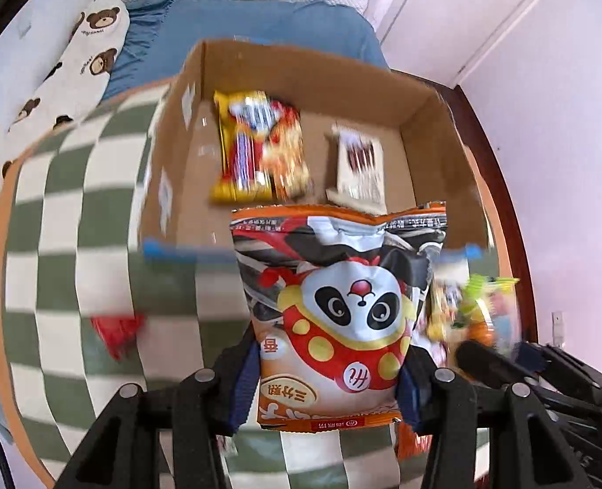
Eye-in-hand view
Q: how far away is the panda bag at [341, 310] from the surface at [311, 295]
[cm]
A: 1.1 centimetres
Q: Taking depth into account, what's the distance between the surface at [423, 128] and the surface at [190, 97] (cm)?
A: 31.9 centimetres
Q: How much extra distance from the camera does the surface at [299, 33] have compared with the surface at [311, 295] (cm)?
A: 85.1 centimetres
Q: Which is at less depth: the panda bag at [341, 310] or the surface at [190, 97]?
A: the panda bag at [341, 310]
